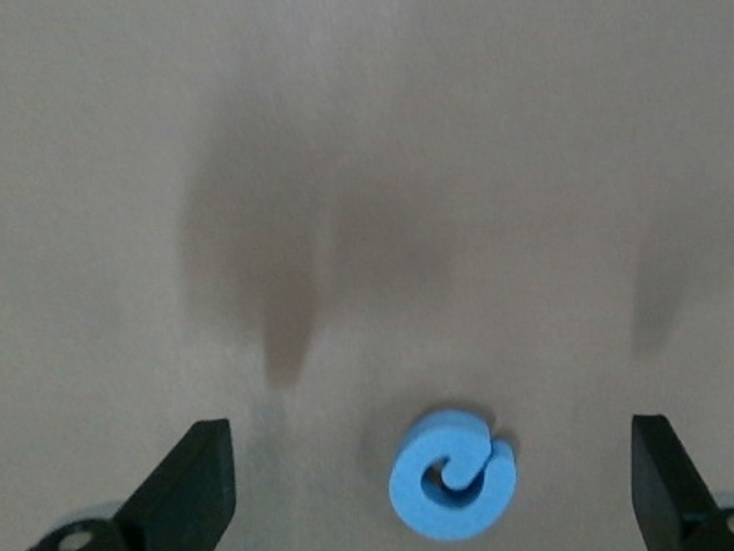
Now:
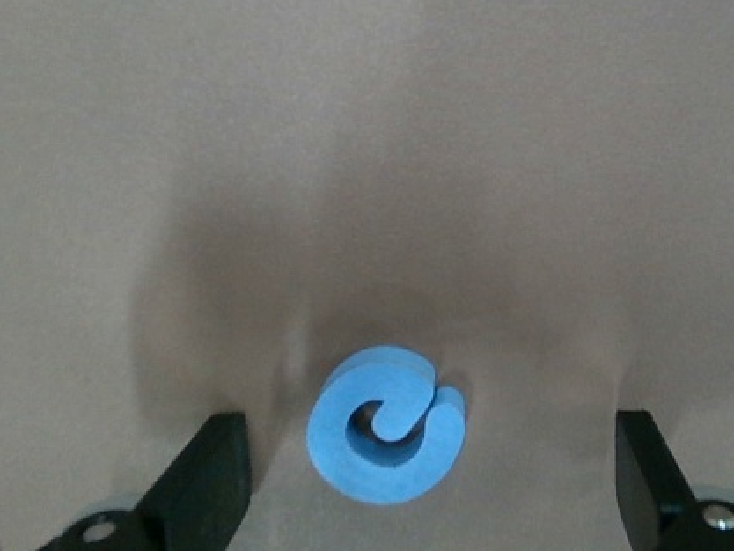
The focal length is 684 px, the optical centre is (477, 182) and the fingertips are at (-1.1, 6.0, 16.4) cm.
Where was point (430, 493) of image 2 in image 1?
[489, 528]
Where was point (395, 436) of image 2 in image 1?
[461, 485]
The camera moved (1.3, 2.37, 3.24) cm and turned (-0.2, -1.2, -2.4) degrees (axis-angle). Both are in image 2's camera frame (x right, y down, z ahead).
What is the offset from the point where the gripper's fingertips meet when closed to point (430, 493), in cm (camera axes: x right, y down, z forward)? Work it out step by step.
In image 1: (489, 528)
Lens distortion: small
With the camera's turn undone = (489, 528) rotated by (0.2, 1.2, 2.4) degrees = (489, 526)
Shift in x = 489 - 430 = 59 px
Pixels from centre = 489 - 477 = 12 px
Depth = (focal length * move right - pixels from centre * move ahead) / shift = (684 * 1.3 - 12 * 3.24) / 59 = (889.2 - 38.88) / 59 = 850.32 / 59 = 14.4 cm
Right of the camera = (x - centre x) * depth / focal length = (430 - 477) * 14.4 / 684 = -1.0 cm
Down from the camera = (y - centre y) * depth / focal length = (493 - 182) * 14.4 / 684 = 6.5 cm
From the fingertips = (right, down, depth) - fingertips = (-1.0, 6.5, 14.4) - (-1.1, 6.0, 16.4) = (0.1, 0.5, -2.0) cm
Between the fingers? yes
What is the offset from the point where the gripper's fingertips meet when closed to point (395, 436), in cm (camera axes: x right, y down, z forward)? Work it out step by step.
In image 1: (461, 485)
Lens distortion: small
With the camera's turn undone = (461, 485) rotated by (0.2, 1.2, 2.4) degrees = (463, 481)
Shift in x = 463 - 395 = 68 px
Pixels from centre = 463 - 477 = -14 px
Depth = (focal length * move right - pixels from centre * move ahead) / shift = (684 * 1.3 - (-14) * 3.24) / 68 = (889.2 - (-45.36)) / 68 = 934.56 / 68 = 13.7 cm
Right of the camera = (x - centre x) * depth / focal length = (395 - 477) * 13.7 / 684 = -1.6 cm
Down from the camera = (y - centre y) * depth / focal length = (436 - 182) * 13.7 / 684 = 5.1 cm
From the fingertips = (right, down, depth) - fingertips = (-1.6, 5.1, 13.7) - (-1.1, 6.0, 16.4) = (-0.5, -0.9, -2.7) cm
Between the fingers? maybe
